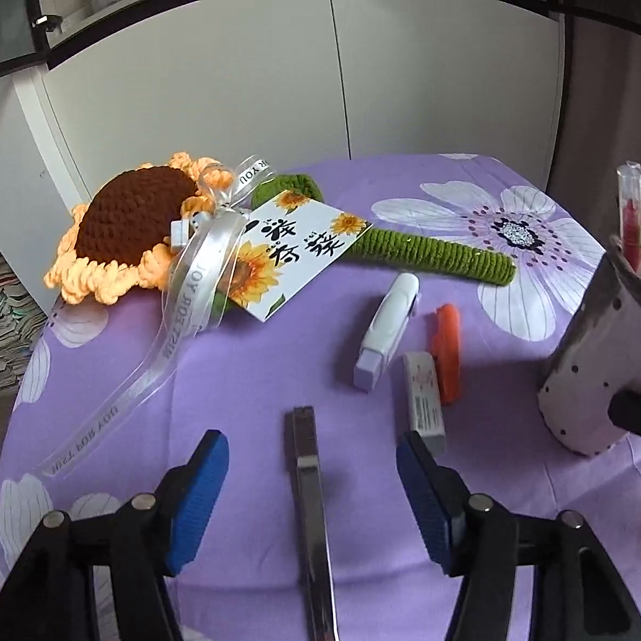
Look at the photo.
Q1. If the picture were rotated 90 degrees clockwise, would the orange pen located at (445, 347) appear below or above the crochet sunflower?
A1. below

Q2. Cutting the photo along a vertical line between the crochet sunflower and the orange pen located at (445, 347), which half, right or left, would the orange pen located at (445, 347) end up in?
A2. right

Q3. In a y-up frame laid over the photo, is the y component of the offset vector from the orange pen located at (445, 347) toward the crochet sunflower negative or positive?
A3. positive

